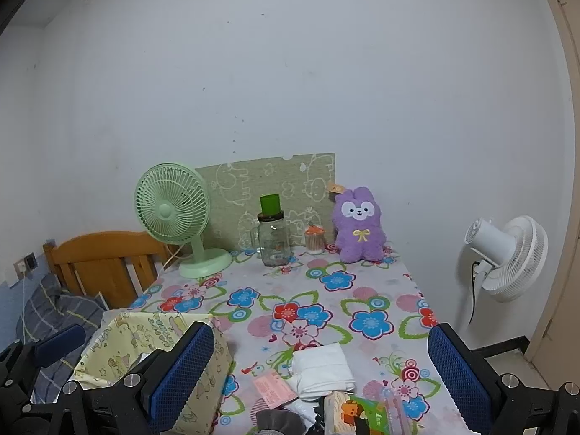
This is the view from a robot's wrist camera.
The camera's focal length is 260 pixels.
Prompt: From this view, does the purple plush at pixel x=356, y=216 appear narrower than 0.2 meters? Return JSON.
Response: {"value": true}

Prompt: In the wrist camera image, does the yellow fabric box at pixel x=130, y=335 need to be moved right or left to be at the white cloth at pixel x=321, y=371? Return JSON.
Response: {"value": "right"}

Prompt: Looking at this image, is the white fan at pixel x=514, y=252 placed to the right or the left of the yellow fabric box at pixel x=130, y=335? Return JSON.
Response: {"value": "right"}

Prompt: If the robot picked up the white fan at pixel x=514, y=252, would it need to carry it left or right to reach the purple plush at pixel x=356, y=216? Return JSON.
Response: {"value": "left"}

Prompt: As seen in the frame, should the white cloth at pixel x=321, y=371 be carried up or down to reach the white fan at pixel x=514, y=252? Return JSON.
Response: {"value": "up"}

